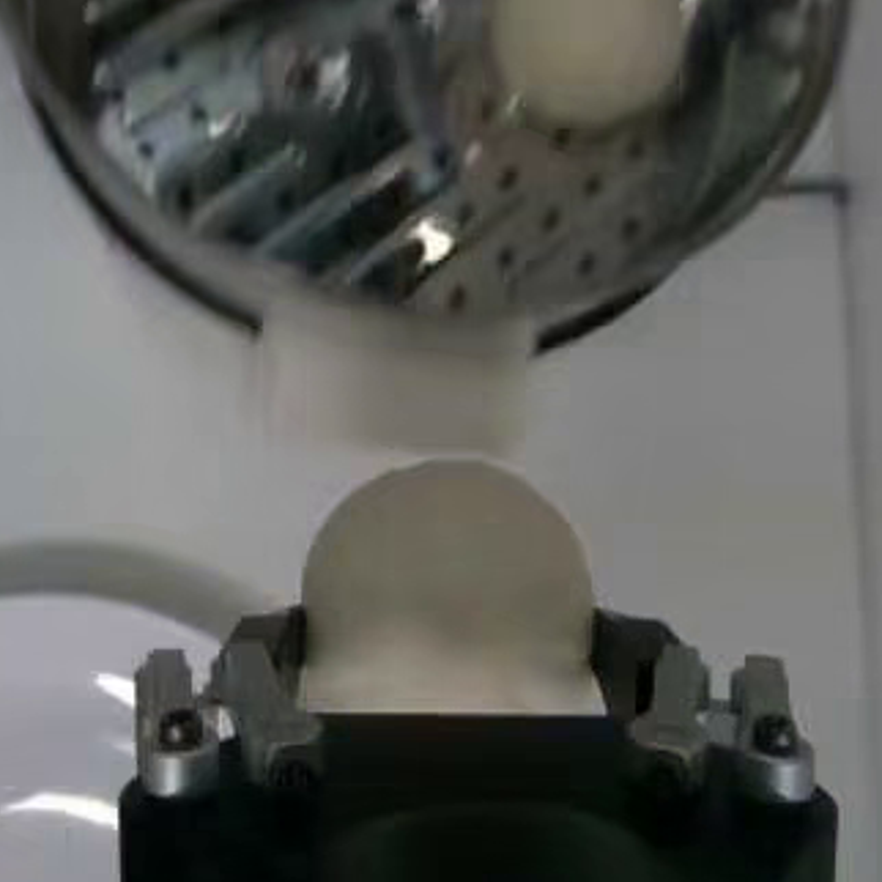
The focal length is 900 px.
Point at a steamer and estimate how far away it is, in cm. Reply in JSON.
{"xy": [341, 116], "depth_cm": 34.5}
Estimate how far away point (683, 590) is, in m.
0.49
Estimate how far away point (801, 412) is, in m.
0.51
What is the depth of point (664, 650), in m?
0.20
